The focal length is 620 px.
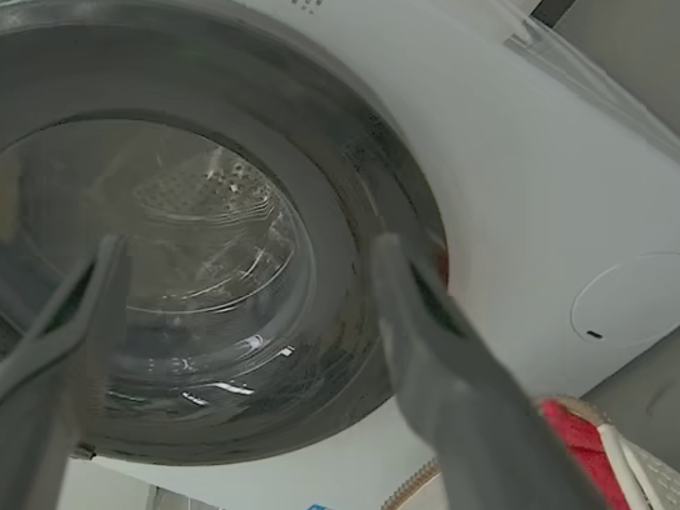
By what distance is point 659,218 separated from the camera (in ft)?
1.76

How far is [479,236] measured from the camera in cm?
52.8

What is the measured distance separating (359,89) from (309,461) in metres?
0.47

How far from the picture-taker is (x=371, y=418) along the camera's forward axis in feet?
2.19

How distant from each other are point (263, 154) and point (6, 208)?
0.23 metres

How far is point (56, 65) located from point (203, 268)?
0.870 ft

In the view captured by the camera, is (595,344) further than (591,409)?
Yes

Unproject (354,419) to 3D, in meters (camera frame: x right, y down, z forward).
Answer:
(0.010, 0.154, 0.602)

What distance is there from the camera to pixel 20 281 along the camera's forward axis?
0.55 metres

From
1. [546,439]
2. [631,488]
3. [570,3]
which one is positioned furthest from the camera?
[570,3]

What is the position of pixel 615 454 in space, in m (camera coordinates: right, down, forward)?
(0.186, 0.136, 0.463)

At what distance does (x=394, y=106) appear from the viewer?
1.459 ft

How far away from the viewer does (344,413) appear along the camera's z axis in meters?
0.59

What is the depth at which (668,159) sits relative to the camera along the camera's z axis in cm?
50.3

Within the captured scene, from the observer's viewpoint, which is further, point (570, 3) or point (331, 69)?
point (570, 3)

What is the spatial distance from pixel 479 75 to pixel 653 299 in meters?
0.29

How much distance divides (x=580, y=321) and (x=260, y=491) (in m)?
0.41

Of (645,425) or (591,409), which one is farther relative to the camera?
(645,425)

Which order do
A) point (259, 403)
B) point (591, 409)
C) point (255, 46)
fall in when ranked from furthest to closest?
1. point (259, 403)
2. point (591, 409)
3. point (255, 46)

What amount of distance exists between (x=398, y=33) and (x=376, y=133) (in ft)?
0.23

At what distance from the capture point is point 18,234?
1.679 feet

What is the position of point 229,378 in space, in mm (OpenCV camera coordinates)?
(-112, 122, 615)

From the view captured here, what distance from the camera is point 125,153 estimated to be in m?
0.48
